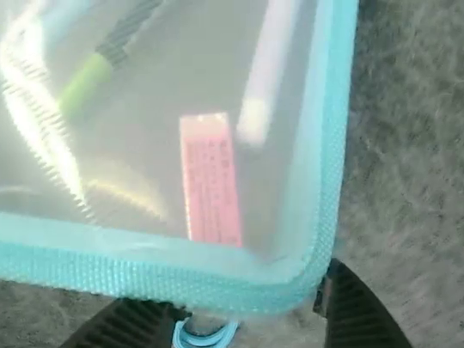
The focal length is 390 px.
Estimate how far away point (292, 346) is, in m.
0.241
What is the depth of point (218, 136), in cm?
17.8
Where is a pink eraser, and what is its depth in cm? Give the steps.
Pixel: (211, 176)
Opposite edges: (183, 183), (234, 178)
Apparent span = sqrt((234 - 183)**2 + (183 - 178)**2) = 51 px
Actual span ~ 2.3 cm
Distance from the camera = focal length * actual span / apparent span = 390 * 2.3 / 51 = 17.6 cm
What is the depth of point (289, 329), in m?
0.237
